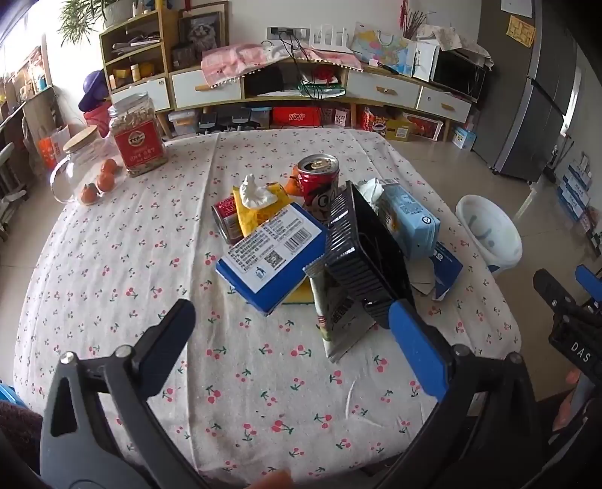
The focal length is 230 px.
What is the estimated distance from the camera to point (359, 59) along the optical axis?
102.6 centimetres

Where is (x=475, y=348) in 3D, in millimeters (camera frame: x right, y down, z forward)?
(211, 127, 179)

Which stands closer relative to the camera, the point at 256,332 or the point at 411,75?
the point at 256,332

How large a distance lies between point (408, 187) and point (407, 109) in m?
1.142

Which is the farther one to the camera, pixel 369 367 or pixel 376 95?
pixel 376 95

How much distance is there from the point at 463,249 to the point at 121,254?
491 millimetres

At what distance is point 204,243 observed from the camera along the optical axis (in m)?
0.269

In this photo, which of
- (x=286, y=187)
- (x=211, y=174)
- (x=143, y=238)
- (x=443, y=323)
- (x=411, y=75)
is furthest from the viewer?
(x=411, y=75)

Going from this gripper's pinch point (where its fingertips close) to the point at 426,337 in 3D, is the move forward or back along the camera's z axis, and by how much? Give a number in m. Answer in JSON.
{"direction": "back", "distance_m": 0.059}

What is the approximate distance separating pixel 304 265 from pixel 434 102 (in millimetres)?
1504

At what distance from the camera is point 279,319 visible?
21.6 centimetres

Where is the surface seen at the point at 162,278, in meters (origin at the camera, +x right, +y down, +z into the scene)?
(-0.147, 0.048, 0.233)

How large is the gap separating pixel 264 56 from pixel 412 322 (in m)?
1.224

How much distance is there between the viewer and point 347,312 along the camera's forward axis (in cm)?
20.5

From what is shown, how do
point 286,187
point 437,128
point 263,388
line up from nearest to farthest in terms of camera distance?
point 263,388
point 286,187
point 437,128

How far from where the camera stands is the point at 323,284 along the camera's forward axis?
0.172 meters

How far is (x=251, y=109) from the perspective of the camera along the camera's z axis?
1084 mm

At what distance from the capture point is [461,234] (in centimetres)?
30.0

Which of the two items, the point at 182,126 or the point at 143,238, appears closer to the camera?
the point at 143,238

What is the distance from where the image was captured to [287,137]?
0.456 m

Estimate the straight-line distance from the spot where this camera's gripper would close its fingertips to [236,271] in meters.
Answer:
0.058

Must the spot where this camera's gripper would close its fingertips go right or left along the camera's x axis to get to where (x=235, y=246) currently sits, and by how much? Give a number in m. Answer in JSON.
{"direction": "left", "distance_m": 0.044}

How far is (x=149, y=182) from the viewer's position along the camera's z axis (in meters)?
0.349

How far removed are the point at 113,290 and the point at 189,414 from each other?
172mm

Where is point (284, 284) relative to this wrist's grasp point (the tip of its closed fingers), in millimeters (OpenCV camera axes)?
(-5, 1, 41)

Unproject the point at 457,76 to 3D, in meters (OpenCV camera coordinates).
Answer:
(1.009, -0.977, 0.871)

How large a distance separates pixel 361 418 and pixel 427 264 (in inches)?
7.09
